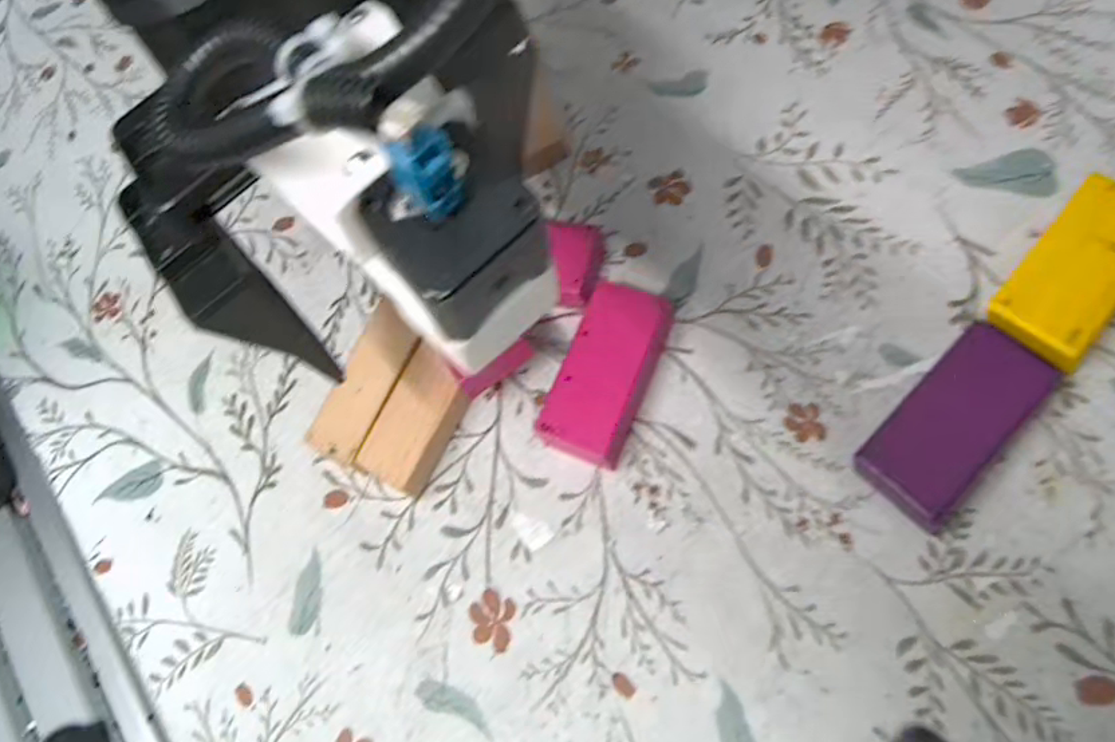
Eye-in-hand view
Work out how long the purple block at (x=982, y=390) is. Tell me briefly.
Around 62 millimeters, longest side.
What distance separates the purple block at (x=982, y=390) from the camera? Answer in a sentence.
Its depth is about 280 millimeters.
